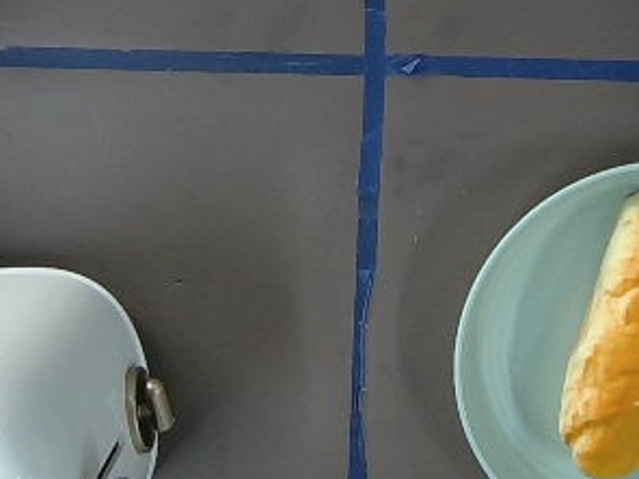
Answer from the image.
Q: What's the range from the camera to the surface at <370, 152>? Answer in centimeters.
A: Its depth is about 48.6 centimeters.
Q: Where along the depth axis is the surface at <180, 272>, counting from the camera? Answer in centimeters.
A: Its depth is about 50.4 centimeters.
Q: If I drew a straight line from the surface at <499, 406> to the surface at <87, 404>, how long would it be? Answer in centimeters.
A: roughly 20.5 centimeters
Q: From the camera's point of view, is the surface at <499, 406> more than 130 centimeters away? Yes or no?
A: No.
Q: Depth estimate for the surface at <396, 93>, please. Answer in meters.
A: Roughly 0.478 meters from the viewpoint.
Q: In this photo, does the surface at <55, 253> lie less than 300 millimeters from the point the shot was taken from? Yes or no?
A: No.
